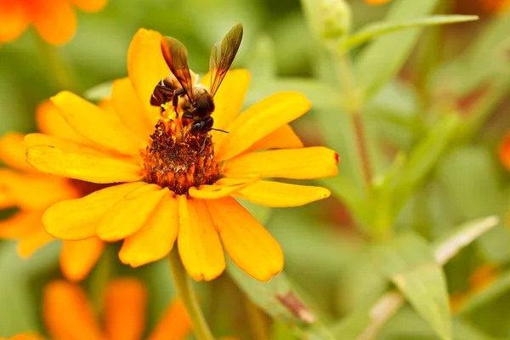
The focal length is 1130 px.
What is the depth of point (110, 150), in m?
0.175
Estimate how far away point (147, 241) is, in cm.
15.4
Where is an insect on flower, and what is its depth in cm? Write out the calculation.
Position in the image: (186, 78)
Opposite edges: (176, 113), (237, 24)
Size in pixels = √((237 − 176)² + (113 − 24)²) = 108 px
Actual size ≈ 1.6 cm
Depth = focal length × actual size ÷ size in pixels = 1130 × 1.6 ÷ 108 = 16.7 cm
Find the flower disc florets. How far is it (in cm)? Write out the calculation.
Position in the image: (179, 157)
Opposite edges: (150, 137), (215, 181)
Size in pixels = √((215 − 150)² + (181 − 137)²) = 78 px
Actual size ≈ 1.2 cm
Depth = focal length × actual size ÷ size in pixels = 1130 × 1.2 ÷ 78 = 17.4 cm
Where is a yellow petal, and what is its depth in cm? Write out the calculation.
Position in the image: (82, 166)
Opposite edges: (26, 156), (143, 176)
Size in pixels = √((143 − 26)² + (176 − 156)²) = 119 px
Actual size ≈ 1.7 cm
Depth = focal length × actual size ÷ size in pixels = 1130 × 1.7 ÷ 119 = 16.1 cm
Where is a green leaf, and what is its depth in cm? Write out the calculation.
Position in the image: (397, 27)
Opposite edges: (337, 48), (475, 15)
Size in pixels = √((475 − 337)² + (48 − 15)²) = 142 px
Actual size ≈ 2.3 cm
Depth = focal length × actual size ÷ size in pixels = 1130 × 2.3 ÷ 142 = 18.3 cm
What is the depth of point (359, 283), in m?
0.243
